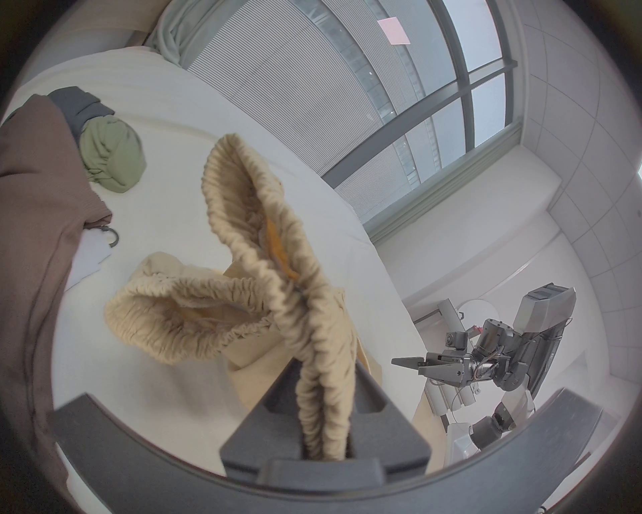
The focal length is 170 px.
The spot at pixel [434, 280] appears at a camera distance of 175.0 cm.
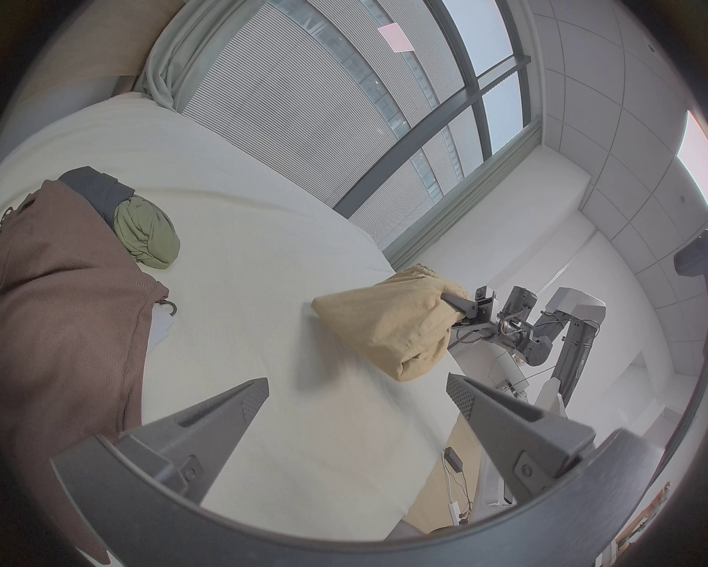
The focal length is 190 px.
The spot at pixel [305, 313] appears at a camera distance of 40.2 cm.
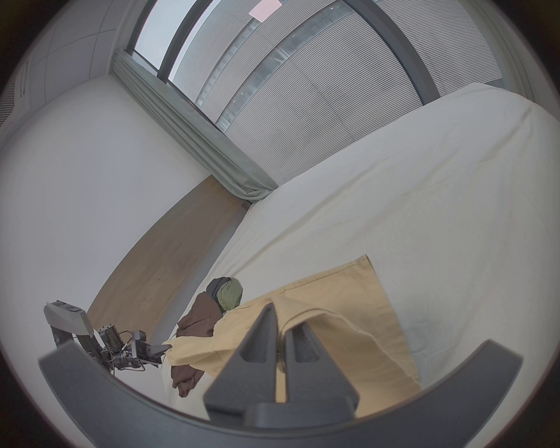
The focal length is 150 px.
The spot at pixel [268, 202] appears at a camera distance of 108.6 cm.
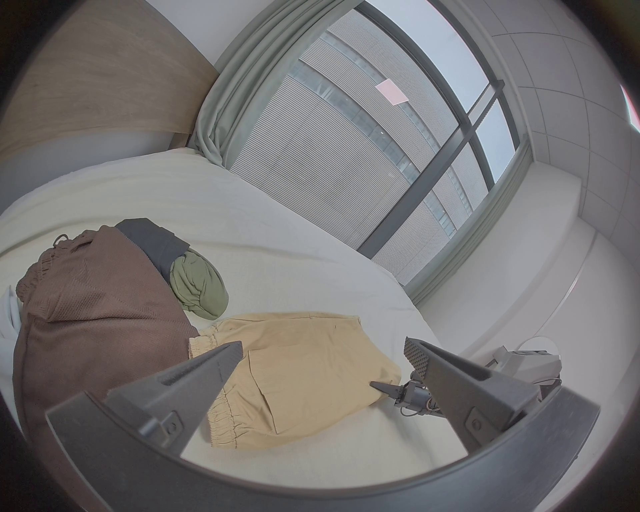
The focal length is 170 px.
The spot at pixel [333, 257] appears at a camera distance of 89.8 cm.
